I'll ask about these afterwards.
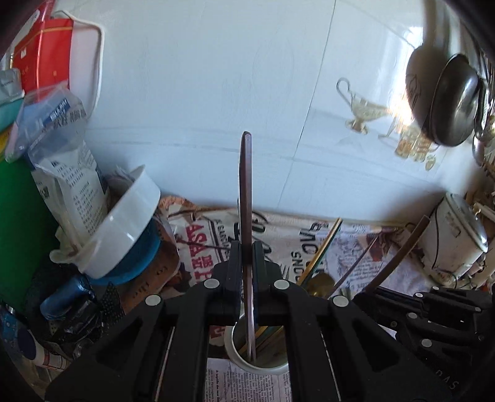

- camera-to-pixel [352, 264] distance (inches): 14.2
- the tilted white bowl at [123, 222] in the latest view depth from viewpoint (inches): 6.8
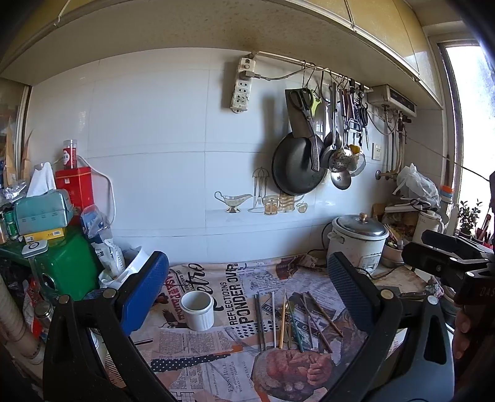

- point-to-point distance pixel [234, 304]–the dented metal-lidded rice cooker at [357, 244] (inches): 18.5
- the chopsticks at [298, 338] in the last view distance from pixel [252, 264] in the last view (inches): 13.3
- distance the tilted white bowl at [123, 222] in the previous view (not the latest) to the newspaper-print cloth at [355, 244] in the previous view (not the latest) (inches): 18.7
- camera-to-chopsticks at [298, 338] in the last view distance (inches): 15.6
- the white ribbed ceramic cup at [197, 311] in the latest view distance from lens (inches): 15.5
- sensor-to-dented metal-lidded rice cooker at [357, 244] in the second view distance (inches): 23.2
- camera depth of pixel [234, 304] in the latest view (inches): 21.3
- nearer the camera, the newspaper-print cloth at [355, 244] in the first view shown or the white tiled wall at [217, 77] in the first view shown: white tiled wall
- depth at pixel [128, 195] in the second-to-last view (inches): 7.0
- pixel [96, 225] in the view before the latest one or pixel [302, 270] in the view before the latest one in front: pixel [96, 225] in the view before the latest one
